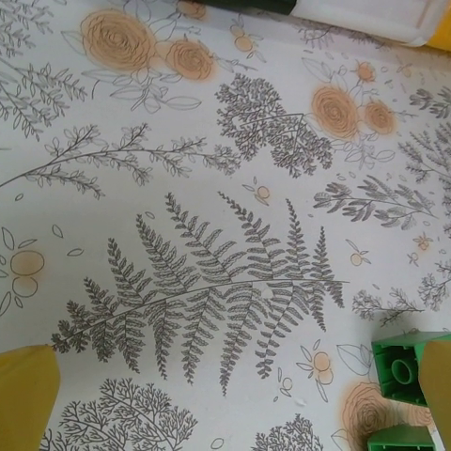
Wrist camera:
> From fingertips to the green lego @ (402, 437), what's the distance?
151 mm.
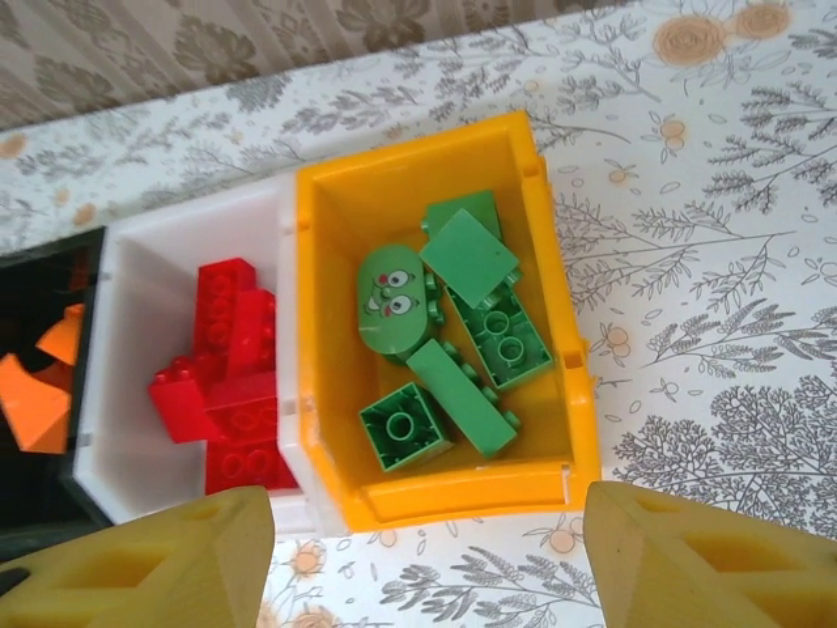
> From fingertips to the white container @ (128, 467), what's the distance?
234 mm.
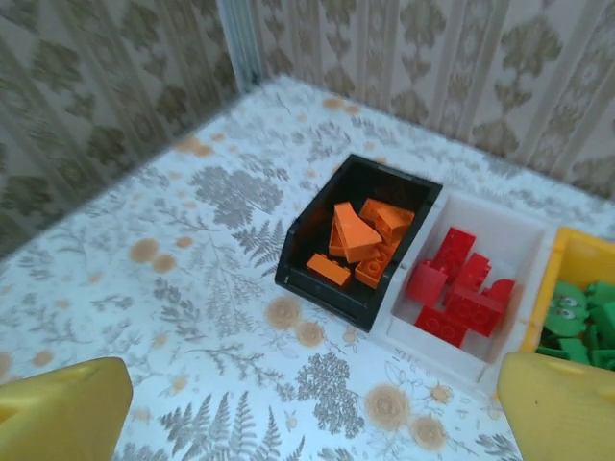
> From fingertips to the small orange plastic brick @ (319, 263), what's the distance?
333 mm.
